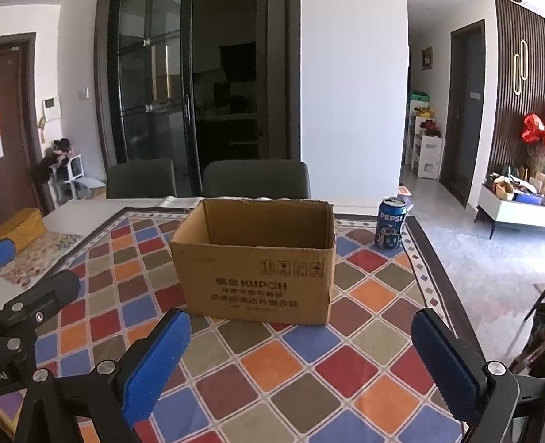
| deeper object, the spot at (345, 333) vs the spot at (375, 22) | The spot at (375, 22). |
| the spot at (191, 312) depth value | 44 cm. |
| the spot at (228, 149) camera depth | 356 cm. |
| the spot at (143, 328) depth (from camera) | 41 cm. |
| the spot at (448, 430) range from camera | 20 cm. |
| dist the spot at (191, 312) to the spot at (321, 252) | 25 cm. |
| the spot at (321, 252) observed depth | 33 cm. |
